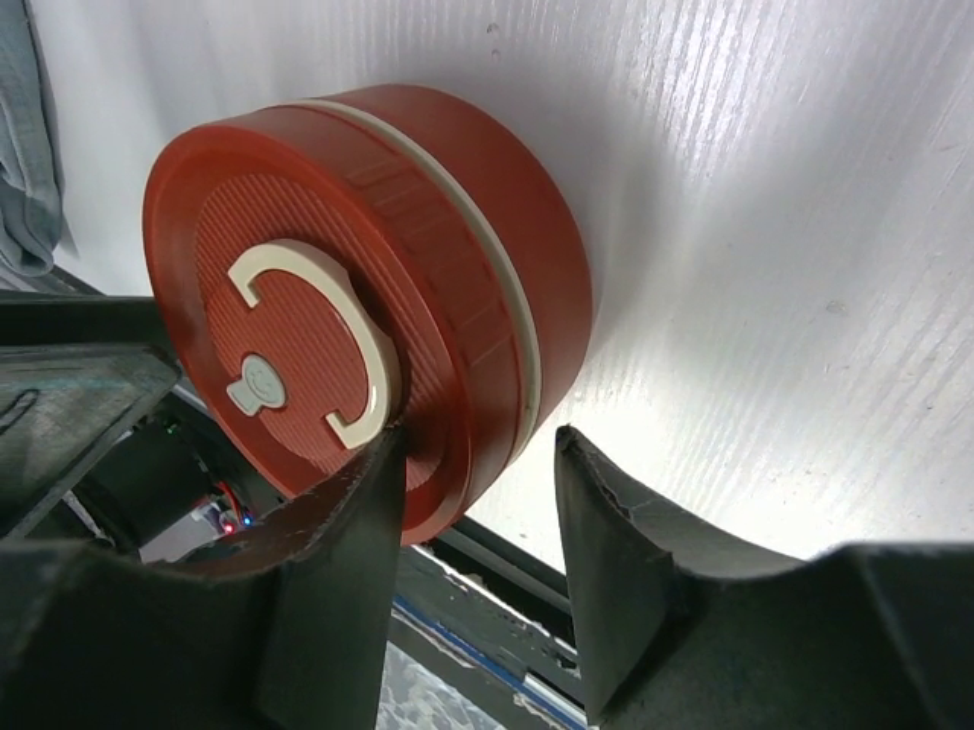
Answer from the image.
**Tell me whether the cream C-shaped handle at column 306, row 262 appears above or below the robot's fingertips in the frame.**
above

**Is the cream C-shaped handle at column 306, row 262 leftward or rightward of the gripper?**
left

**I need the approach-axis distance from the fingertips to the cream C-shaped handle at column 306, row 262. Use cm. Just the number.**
1.7

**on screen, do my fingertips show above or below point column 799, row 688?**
above

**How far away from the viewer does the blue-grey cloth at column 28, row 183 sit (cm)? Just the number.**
30.9

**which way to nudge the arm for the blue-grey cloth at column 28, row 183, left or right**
left

